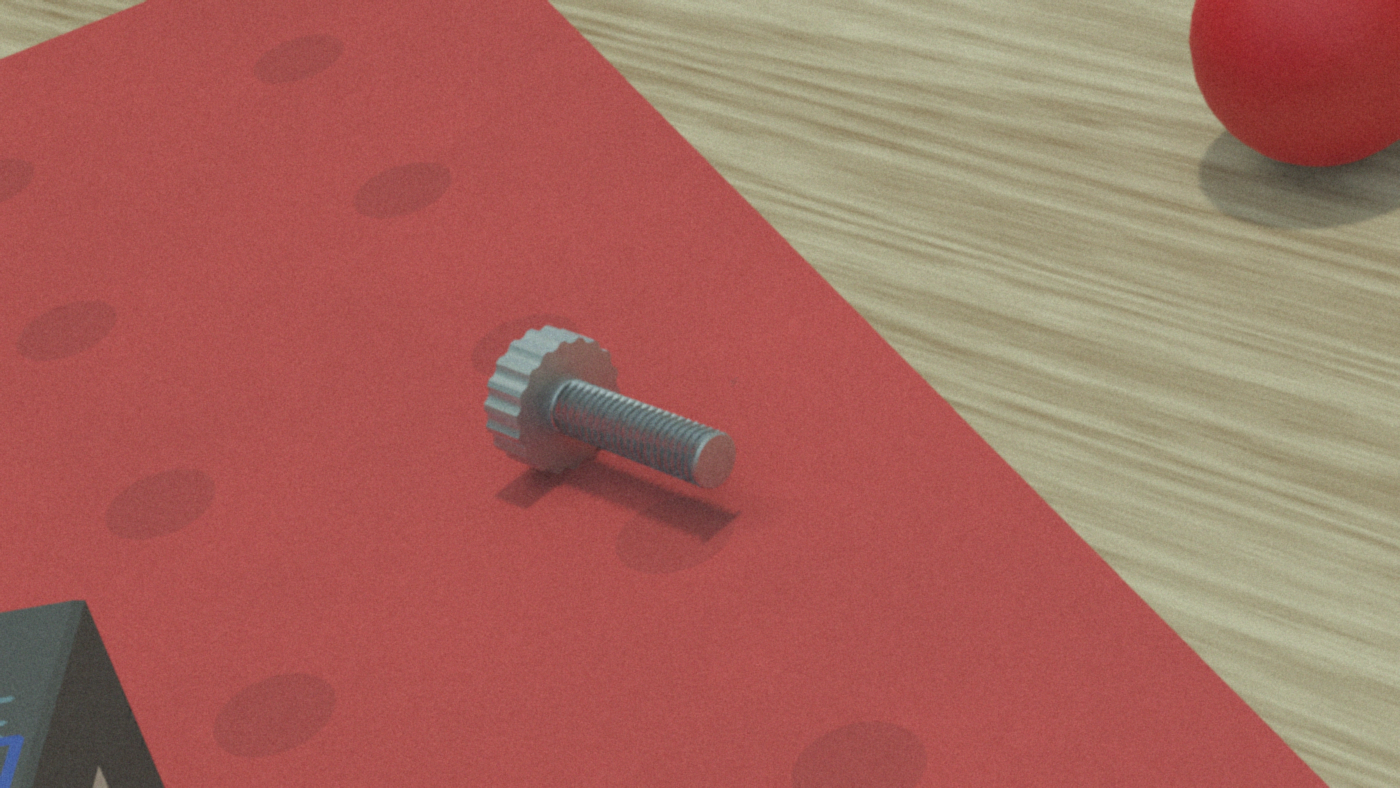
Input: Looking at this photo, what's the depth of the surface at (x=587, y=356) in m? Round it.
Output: The camera is 0.46 meters from the surface at (x=587, y=356).
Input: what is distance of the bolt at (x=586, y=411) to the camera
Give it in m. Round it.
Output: It's 0.45 meters away.
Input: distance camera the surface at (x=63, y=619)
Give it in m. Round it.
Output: That's 0.33 meters.
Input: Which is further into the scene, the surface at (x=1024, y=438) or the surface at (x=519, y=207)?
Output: That would be the surface at (x=519, y=207).
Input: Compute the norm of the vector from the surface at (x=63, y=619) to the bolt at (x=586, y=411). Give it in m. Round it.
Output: It's about 0.13 meters.
